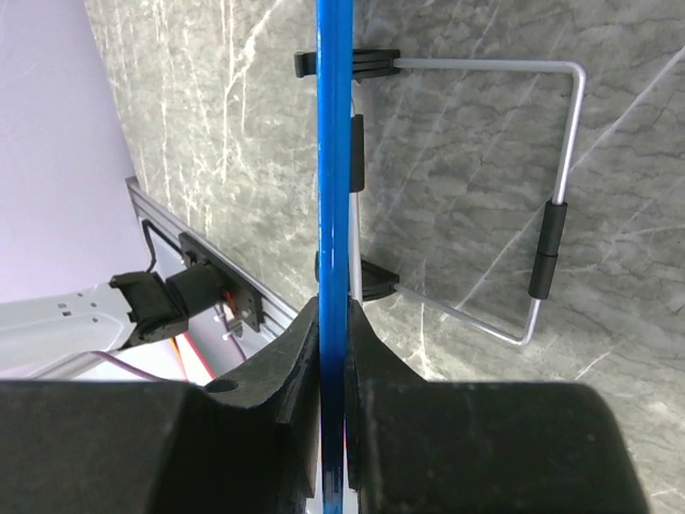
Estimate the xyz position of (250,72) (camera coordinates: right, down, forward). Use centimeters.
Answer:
(-8.4, -15.2, 34.9)

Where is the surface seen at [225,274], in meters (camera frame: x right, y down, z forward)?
(-0.166, 0.026, 0.554)

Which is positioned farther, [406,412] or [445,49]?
[445,49]

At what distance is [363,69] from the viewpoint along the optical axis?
0.796 ft

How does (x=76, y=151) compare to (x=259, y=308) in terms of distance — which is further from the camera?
(x=76, y=151)

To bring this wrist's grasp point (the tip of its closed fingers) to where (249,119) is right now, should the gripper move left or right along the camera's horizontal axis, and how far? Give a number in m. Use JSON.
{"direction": "left", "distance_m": 0.086}

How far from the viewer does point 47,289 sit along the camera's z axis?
727 millimetres

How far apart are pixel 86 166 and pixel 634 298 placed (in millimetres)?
761

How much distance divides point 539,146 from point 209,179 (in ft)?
1.286

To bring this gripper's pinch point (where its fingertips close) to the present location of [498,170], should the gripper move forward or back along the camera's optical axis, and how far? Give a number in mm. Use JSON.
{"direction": "forward", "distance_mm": 76}

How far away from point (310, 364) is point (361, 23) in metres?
0.227

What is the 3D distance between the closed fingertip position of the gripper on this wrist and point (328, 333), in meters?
0.055

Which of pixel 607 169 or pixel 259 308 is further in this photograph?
pixel 259 308

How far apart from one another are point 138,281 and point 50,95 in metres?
0.314

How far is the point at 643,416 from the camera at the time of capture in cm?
22.1

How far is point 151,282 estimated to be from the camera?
544mm

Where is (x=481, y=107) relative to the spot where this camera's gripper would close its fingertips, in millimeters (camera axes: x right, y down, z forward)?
(73, -95, 68)

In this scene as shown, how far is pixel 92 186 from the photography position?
70.0 centimetres

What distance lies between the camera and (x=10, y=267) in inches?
26.33

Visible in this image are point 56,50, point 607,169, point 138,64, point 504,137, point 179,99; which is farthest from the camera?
point 56,50

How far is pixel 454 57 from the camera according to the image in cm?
21.7

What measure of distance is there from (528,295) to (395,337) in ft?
0.452

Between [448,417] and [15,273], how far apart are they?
0.852 meters

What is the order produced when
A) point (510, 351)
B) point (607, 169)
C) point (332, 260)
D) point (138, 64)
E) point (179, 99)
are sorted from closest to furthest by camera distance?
1. point (332, 260)
2. point (607, 169)
3. point (510, 351)
4. point (179, 99)
5. point (138, 64)

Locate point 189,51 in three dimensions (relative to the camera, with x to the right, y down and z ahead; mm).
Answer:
(-158, -199, 408)

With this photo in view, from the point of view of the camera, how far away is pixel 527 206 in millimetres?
221

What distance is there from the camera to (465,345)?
297 mm
